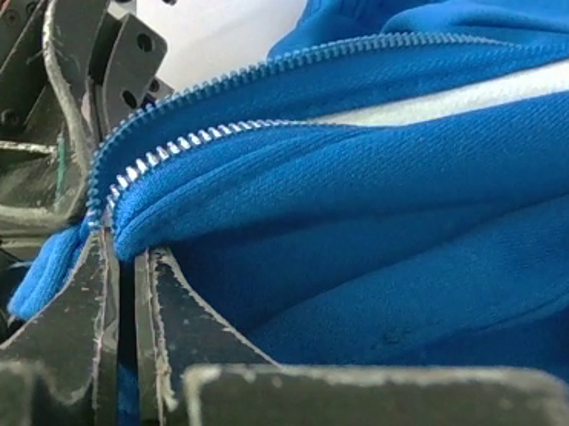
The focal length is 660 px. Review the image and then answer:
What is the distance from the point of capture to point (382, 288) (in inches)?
6.87

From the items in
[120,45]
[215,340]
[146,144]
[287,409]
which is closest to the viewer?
[287,409]

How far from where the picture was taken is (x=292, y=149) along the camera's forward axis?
14.1cm

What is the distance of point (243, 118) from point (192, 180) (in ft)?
0.10

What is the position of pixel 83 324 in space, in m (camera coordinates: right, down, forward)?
(-0.028, 0.016, 0.089)

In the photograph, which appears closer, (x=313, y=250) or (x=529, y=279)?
(x=313, y=250)

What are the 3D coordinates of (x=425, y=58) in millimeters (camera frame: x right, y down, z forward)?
(33, -38, 170)

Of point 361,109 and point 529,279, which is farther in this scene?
point 529,279

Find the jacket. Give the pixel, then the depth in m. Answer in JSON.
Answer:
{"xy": [488, 261], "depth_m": 0.184}

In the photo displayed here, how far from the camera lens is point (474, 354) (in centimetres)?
19.6

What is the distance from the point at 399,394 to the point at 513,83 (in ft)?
0.49

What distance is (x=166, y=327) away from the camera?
0.299 feet

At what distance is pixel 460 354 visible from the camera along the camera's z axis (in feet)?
0.63

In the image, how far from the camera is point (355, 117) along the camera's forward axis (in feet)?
0.55

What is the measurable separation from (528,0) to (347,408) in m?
0.48

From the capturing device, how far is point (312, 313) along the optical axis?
0.553ft

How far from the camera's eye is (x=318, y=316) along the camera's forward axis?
0.555 feet

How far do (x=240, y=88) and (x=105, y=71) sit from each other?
89 mm
